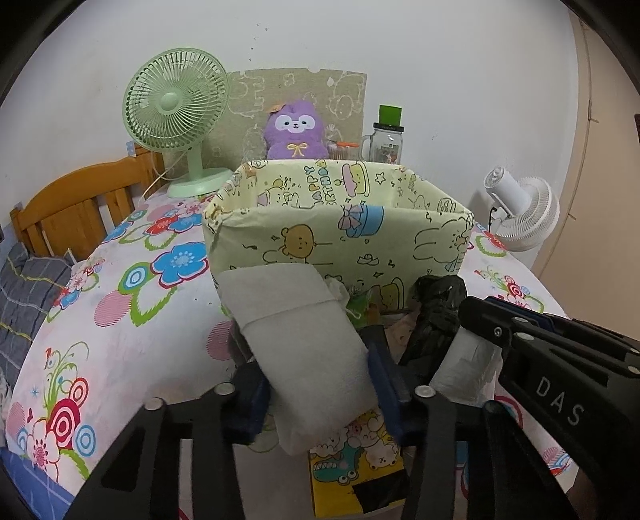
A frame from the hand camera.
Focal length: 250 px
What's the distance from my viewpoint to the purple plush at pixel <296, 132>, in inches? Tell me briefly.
19 inches or so.
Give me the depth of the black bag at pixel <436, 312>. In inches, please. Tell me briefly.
Close to 6 inches.
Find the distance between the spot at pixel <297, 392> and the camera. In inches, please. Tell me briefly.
Approximately 4 inches.
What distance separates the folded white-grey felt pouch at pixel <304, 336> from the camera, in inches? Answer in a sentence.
The camera is 4 inches from the folded white-grey felt pouch at pixel <304, 336>.
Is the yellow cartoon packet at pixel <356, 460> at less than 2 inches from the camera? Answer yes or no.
no
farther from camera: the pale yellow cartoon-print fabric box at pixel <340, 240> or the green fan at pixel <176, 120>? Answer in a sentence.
The green fan, it's more distant.
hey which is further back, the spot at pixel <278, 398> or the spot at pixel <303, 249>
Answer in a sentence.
The spot at pixel <303, 249> is the more distant one.
